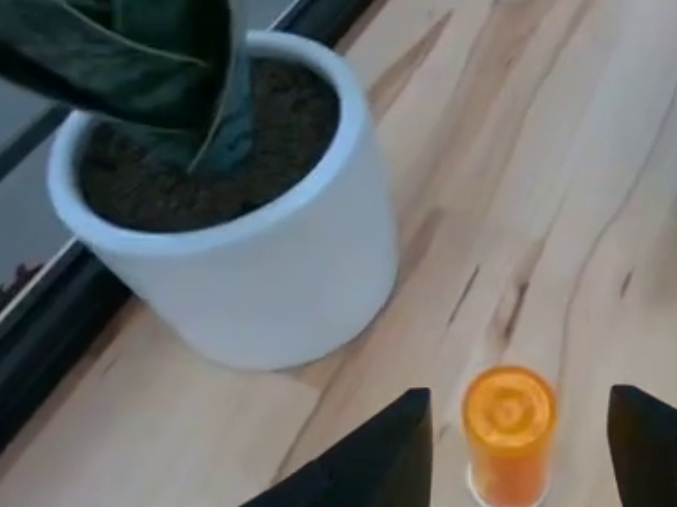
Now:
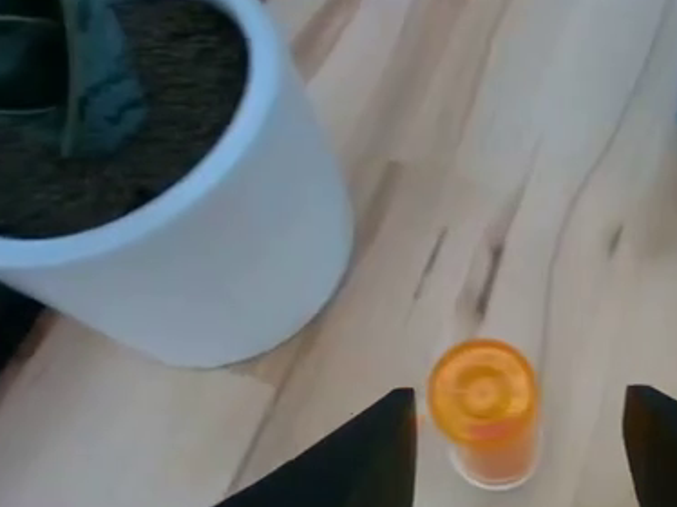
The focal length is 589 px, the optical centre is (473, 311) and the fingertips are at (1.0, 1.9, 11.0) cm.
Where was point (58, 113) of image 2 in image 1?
[196, 134]
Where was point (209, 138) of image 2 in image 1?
[304, 165]
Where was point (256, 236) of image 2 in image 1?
[328, 250]
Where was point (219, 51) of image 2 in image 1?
[311, 101]
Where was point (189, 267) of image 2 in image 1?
[273, 269]
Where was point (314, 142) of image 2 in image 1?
[376, 182]
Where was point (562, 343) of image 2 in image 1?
[577, 372]
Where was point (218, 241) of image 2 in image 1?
[300, 250]
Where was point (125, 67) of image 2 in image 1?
[246, 106]
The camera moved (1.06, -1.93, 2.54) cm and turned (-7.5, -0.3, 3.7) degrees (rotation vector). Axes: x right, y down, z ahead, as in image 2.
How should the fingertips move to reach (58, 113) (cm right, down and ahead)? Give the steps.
Same point in image 1: (196, 134)
Lens distortion: small
Without the rotation = (196, 134) rotated by (7.5, 0.3, -3.7) degrees = (173, 66)
Disparity in x = 173 - 58 = 115 px
Pixels from centre = 173 - 473 = -300 px
Depth = (focal length * move right - pixels from centre * move ahead) / disparity = (589 * 1.06 - (-300) * 2.54) / 115 = (624.34 - (-762)) / 115 = 1386.34 / 115 = 12.1 cm
Right of the camera ~ -8.7 cm
Down from the camera ~ -4.1 cm
From the fingertips = (right, down, depth) - fingertips = (-8.7, -4.1, 12.1) - (1.0, 1.9, 11.0) = (-9.7, -6.0, 1.1) cm
Would the fingertips close on that exact spot? no
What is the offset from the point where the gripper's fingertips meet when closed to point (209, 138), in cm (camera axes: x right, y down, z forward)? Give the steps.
Same point in image 1: (304, 165)
Lens distortion: small
Without the rotation = (304, 165) rotated by (7.5, 0.3, -3.7) degrees = (288, 92)
Disparity in x = 288 - 209 = 79 px
Pixels from centre = 288 - 473 = -185 px
Depth = (focal length * move right - pixels from centre * move ahead) / disparity = (589 * 1.06 - (-185) * 2.54) / 79 = (624.34 - (-469.9)) / 79 = 1094.24 / 79 = 13.9 cm
Right of the camera = (x - centre x) * depth / focal length = (209 - 473) * 13.9 / 589 = -6.2 cm
Down from the camera = (y - centre y) * depth / focal length = (138 - 311) * 13.9 / 589 = -4.1 cm
From the fingertips = (right, down, depth) - fingertips = (-6.2, -4.1, 13.9) - (1.0, 1.9, 11.0) = (-7.2, -6.0, 2.9) cm
Would the fingertips close on that exact spot? no
